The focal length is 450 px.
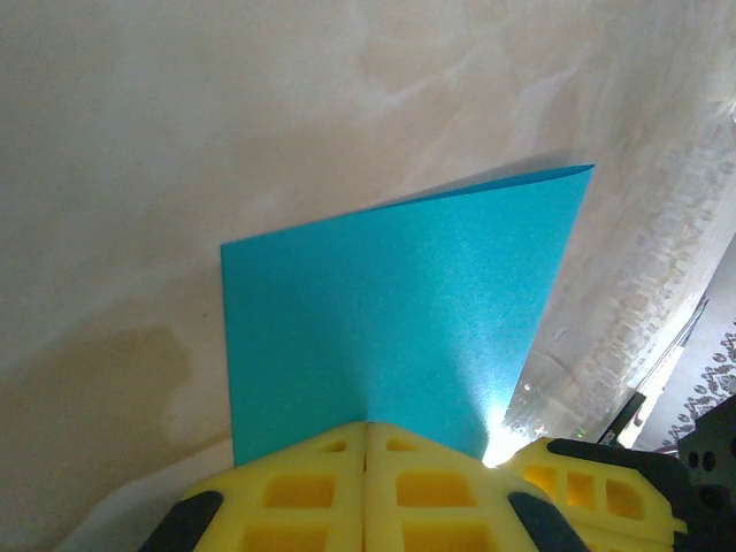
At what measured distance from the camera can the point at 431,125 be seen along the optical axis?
7.0 centimetres

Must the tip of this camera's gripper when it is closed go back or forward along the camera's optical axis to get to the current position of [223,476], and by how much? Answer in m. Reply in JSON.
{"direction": "back", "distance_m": 0.025}

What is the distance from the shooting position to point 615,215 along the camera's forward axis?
6.10 inches

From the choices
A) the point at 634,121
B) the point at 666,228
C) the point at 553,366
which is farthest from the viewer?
the point at 666,228

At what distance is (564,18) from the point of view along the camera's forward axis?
3.24 inches

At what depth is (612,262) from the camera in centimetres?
17.9

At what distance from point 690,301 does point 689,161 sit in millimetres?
327

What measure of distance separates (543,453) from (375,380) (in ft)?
0.31

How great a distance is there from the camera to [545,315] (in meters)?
0.15

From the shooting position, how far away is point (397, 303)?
8.1 centimetres

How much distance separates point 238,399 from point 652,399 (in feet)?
2.22

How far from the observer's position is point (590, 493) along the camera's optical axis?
0.14 metres

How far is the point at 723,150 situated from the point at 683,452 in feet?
0.56

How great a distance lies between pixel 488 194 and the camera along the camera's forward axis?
0.09m

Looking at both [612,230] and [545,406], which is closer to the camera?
[612,230]

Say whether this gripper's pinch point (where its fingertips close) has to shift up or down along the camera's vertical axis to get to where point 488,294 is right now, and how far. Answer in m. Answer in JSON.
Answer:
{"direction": "up", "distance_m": 0.031}

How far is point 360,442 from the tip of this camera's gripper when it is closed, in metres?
0.01

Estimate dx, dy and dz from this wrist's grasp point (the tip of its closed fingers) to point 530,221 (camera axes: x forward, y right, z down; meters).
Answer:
(0.009, 0.038, -0.048)

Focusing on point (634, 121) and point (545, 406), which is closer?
point (634, 121)

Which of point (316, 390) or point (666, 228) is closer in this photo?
point (316, 390)

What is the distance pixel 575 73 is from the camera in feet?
0.31

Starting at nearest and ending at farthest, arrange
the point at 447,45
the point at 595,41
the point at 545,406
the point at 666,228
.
1. the point at 447,45
2. the point at 595,41
3. the point at 545,406
4. the point at 666,228

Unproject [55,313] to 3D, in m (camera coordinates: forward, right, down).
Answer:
(0.043, -0.029, 0.003)

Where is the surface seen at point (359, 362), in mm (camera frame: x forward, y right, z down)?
(81, 0, 15)

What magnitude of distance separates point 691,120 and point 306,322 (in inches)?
7.21

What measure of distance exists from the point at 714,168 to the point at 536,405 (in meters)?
0.17

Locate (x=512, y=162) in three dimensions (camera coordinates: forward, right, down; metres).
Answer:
(0.091, 0.031, -0.024)
